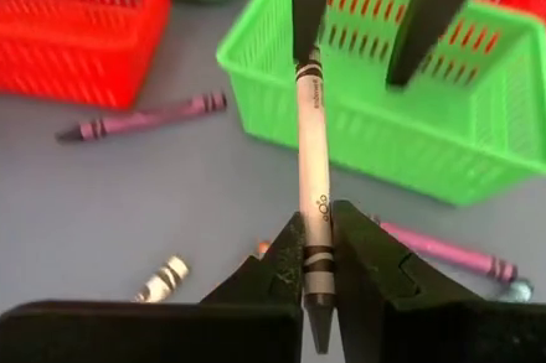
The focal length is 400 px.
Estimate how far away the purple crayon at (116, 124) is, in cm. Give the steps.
Actual size ≈ 9.0 cm
Endpoints: (57, 138), (225, 100)
Size in the image = √((225 - 57)² + (138 - 100)²) = 172 px
Distance from the camera = focal length × actual size / size in the image = 400 × 9.0 / 172 = 20.9 cm
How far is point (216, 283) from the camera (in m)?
0.174
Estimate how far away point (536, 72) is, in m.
0.195
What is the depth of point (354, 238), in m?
0.081
